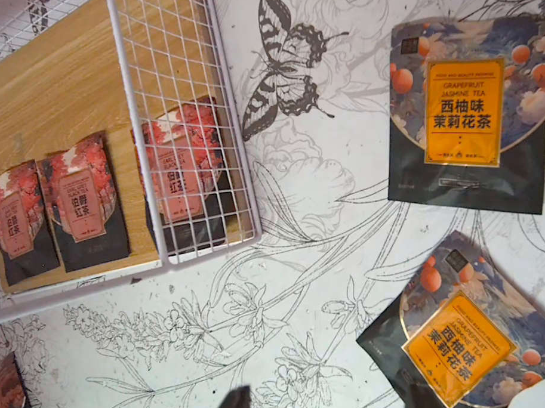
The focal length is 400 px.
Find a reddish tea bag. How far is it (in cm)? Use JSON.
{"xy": [12, 195], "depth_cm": 35.3}
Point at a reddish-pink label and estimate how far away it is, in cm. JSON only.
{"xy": [80, 207], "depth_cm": 31.6}
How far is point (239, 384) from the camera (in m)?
0.285
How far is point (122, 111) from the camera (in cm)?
29.5
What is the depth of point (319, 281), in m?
0.252
